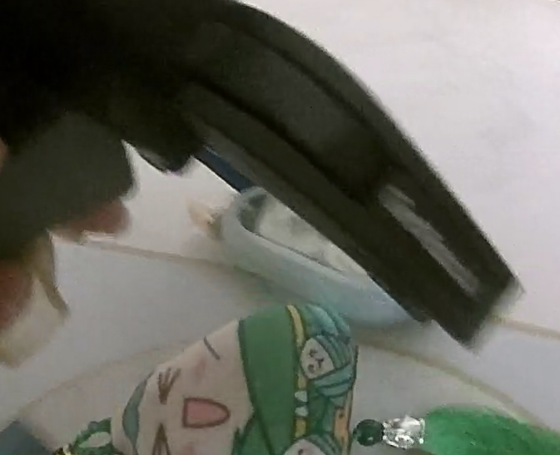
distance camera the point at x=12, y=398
20.0 cm
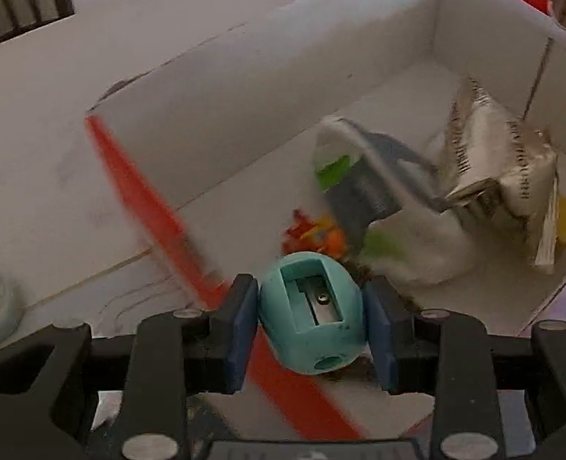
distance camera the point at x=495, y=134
27.8 cm
